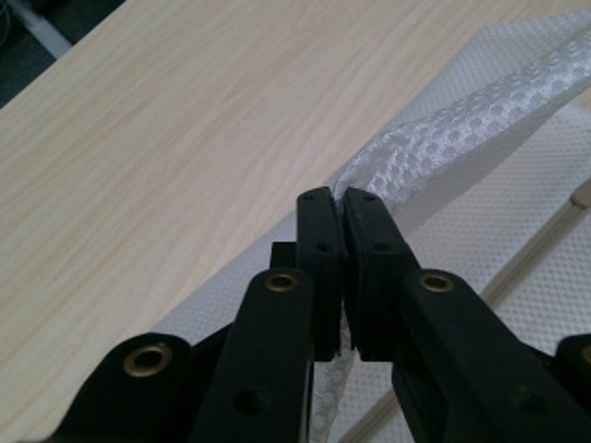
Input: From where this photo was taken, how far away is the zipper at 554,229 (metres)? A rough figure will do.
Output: Looks like 0.22 m.
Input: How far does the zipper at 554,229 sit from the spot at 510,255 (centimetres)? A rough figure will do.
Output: Roughly 3 cm in a straight line.
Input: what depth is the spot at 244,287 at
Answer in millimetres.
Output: It's 250 mm away.
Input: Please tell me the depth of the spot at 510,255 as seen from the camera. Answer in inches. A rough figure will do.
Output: 9 in or so.
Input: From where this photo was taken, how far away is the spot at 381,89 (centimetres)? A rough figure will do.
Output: 28 cm.
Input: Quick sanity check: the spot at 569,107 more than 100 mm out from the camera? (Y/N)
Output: Y
